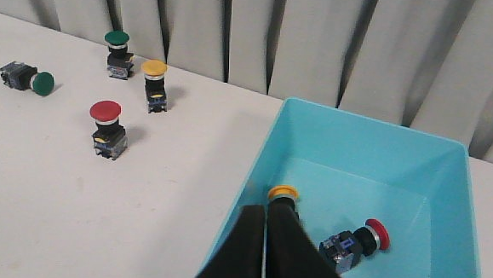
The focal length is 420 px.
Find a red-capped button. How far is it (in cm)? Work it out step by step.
Pixel: (359, 241)
Edges: (347, 230), (361, 259)
Apparent size = sqrt((361 - 347)**2 + (259 - 230)**2) = 32 px
Real size ~ 3.6 cm
Distance = focal length * real size / apparent size = 420 * 3.6 / 32 = 47.2 cm
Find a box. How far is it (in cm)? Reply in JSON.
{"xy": [437, 174], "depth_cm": 57.4}
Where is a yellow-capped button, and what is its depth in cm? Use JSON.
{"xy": [283, 196], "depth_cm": 52.0}
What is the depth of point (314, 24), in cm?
62.5
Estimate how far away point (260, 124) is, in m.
0.689
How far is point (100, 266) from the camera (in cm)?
46.8
